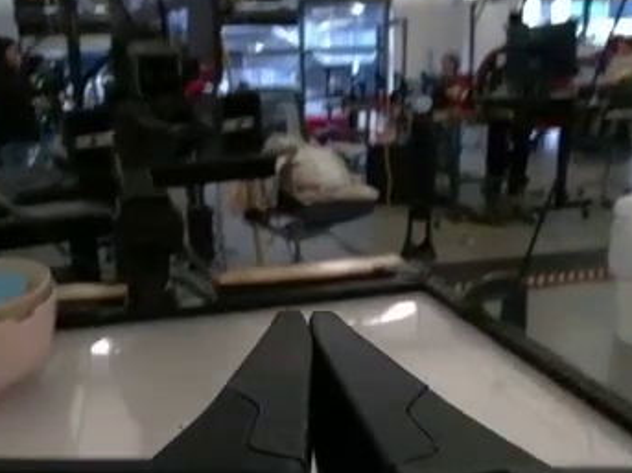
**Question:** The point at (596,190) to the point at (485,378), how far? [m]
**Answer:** about 4.18 m

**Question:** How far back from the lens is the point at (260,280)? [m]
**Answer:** about 0.82 m

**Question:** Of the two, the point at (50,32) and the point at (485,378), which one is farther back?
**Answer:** the point at (50,32)

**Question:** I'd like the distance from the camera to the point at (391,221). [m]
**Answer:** about 3.93 m

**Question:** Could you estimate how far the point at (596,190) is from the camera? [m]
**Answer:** about 4.36 m

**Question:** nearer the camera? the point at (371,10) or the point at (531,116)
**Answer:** the point at (531,116)

